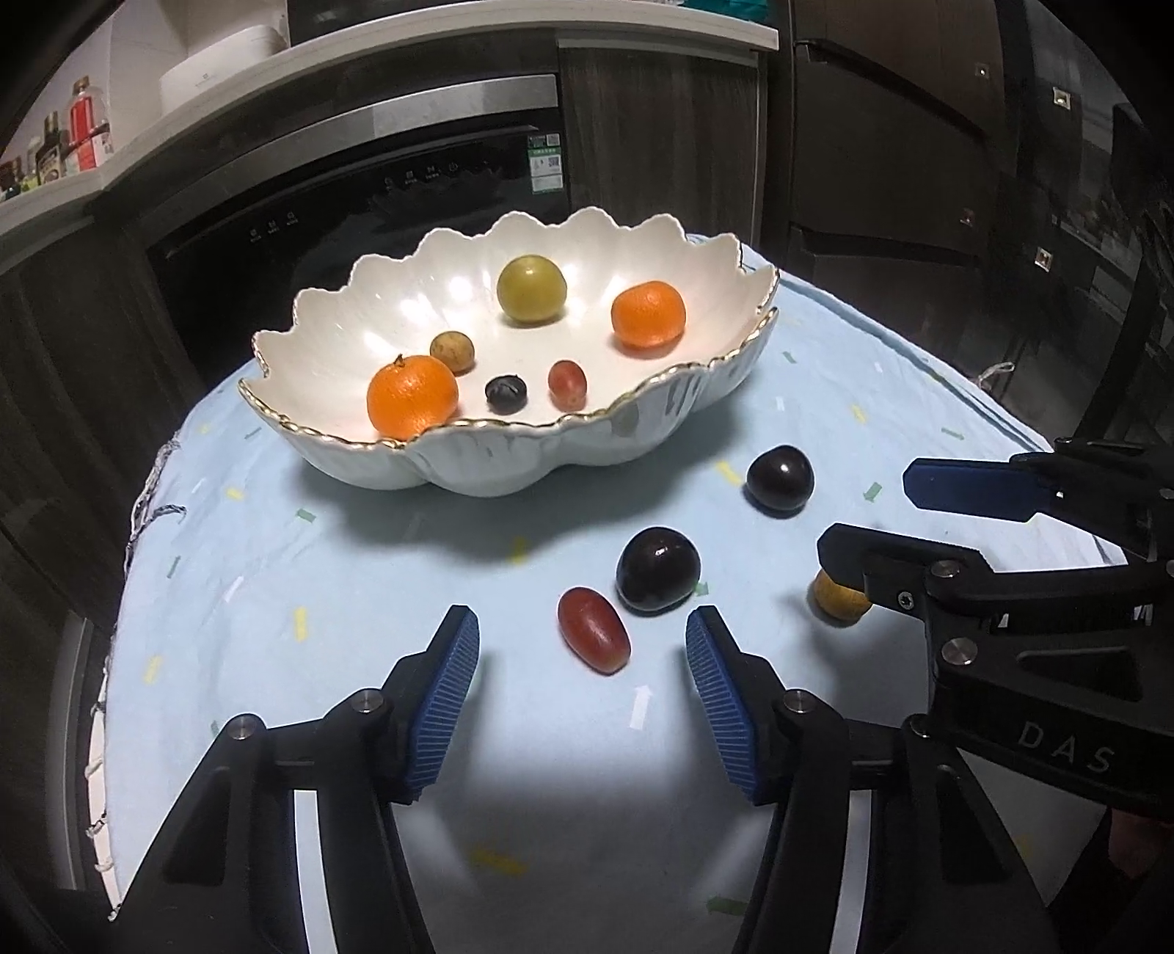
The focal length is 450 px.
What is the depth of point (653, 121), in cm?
44.9
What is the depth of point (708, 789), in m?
0.105
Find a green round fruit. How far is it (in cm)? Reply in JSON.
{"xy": [532, 286], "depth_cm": 26.5}
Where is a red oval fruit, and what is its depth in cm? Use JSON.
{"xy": [593, 630], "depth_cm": 13.2}
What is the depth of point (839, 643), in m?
0.130
